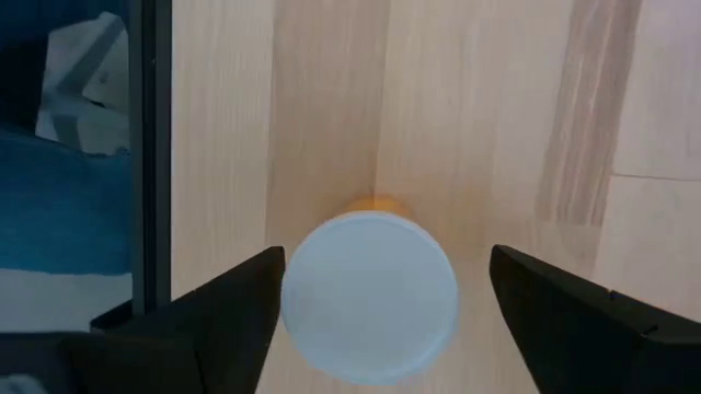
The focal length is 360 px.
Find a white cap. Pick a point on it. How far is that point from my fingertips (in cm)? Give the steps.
Where the fingertips would meet: pixel (387, 257), depth ≈ 10.9 cm
White cap: pixel (370, 286), depth ≈ 8.8 cm
Ahead = object depth - fingertip depth = 8.8 - 10.9 = -2.1 cm
Right of the fingertips ≈ -0.6 cm
Down from the fingertips ≈ 0.4 cm
Distance = sqrt(ahead^2 + right^2 + down^2) = sqrt((-2.1)^2 + (-0.6)^2 + 0.4^2) = 2.2 cm
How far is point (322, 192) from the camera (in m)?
0.153
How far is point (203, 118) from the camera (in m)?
0.154
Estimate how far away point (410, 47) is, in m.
0.142
